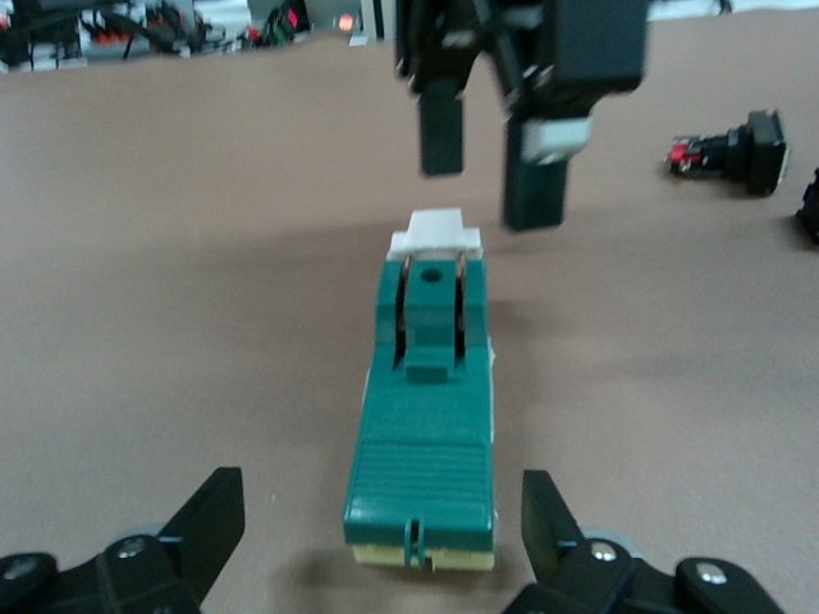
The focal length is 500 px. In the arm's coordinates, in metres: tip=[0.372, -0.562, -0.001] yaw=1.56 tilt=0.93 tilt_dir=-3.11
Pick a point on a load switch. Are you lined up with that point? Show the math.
Load switch: at (424, 429)
Going straight down, the gripper lands at: (382, 499)
Gap right in the image ≈ 0.016 m
Gap up in the image ≈ 0.013 m
Image right, in the arm's axes = (cos(yaw), sin(yaw)) = (cos(1.56), sin(1.56)) = (0.011, 1.000)
Image up, in the arm's axes = (-sin(yaw), cos(yaw)) = (-1.000, 0.011)
Move = gap right × image right + gap up × image up = 0.016 × (0.011, 1.000) + 0.013 × (-1.000, 0.011) = (-0.013, 0.016) m
Target = tip + move = (0.372, -0.562) + (-0.013, 0.016) = (0.359, -0.546) m
Distance to move = √((-0.013)² + 0.016²) = 0.021 m
Lined up (within 0.02 m)? 0.021 ≥ 0.02, so no
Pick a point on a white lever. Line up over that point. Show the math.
White lever: at (435, 233)
Going straight down, the gripper lands at: (382, 499)
Gap right in the image ≈ 0.024 m
Gap up in the image ≈ 0.098 m
Image right, in the arm's axes = (cos(yaw), sin(yaw)) = (cos(1.56), sin(1.56)) = (0.011, 1.000)
Image up, in the arm's axes = (-sin(yaw), cos(yaw)) = (-1.000, 0.011)
Move = gap right × image right + gap up × image up = 0.024 × (0.011, 1.000) + 0.098 × (-1.000, 0.011) = (-0.098, 0.025) m
Target = tip + move = (0.372, -0.562) + (-0.098, 0.025) = (0.274, -0.537) m
Distance to move = √((-0.098)² + 0.025²) = 0.101 m
Lined up already (within 0.02 m)? 0.101 ≥ 0.02, so no
